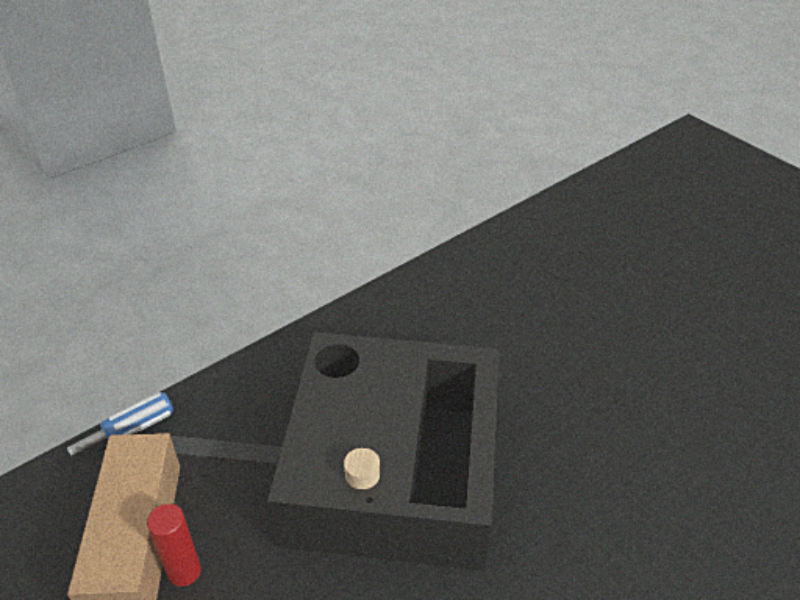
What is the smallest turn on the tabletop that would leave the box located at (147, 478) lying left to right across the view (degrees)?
87 degrees
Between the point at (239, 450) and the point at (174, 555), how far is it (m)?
0.15 metres
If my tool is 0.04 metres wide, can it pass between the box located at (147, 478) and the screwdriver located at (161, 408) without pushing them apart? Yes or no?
no
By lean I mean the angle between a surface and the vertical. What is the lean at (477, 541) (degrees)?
0 degrees
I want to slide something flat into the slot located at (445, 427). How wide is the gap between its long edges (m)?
0.05 metres
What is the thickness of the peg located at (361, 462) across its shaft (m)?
0.03 metres
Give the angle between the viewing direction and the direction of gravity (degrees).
46 degrees
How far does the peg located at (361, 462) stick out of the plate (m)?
0.02 metres
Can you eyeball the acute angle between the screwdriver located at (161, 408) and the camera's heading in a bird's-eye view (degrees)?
53 degrees
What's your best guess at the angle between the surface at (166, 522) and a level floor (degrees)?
1 degree
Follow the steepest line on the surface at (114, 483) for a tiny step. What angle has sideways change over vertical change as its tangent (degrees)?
90 degrees
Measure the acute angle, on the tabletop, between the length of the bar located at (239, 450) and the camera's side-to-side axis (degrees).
7 degrees
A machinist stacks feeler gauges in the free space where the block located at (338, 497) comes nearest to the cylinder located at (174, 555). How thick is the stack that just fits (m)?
0.07 metres
